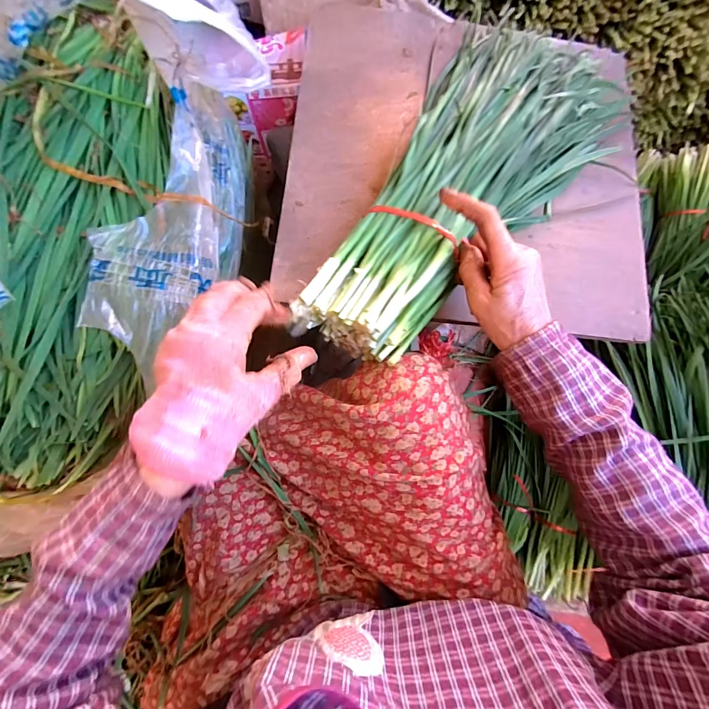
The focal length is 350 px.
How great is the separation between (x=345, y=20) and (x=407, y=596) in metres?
0.688

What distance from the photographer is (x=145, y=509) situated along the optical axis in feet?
0.706

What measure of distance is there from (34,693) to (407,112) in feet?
2.041

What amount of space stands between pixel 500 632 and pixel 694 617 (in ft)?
0.385

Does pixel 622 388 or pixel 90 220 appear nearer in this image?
pixel 622 388

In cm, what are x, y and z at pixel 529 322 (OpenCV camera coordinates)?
(14.1, -2.6, 28.5)

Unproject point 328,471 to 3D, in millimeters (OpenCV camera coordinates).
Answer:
(-25, 115, 348)

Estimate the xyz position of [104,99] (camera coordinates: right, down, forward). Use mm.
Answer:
(-257, -263, 365)

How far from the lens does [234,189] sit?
1.512 ft

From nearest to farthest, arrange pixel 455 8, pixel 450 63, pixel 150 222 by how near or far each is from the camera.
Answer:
pixel 150 222
pixel 450 63
pixel 455 8

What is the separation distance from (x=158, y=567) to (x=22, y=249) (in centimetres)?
49.5

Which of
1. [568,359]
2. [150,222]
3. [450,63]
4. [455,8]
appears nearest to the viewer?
[568,359]

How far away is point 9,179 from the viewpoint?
0.334 metres

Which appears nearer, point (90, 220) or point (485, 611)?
point (485, 611)

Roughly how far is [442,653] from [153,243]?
0.407 meters

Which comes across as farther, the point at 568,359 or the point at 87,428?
the point at 87,428

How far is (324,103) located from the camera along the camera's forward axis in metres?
0.445

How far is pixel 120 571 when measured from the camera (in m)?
0.215

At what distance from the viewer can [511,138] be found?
14.51 inches

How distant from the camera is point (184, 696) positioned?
1.187 feet

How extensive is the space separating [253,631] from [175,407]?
0.905ft

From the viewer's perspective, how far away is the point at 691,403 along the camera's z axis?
501 mm

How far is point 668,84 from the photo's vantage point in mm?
694
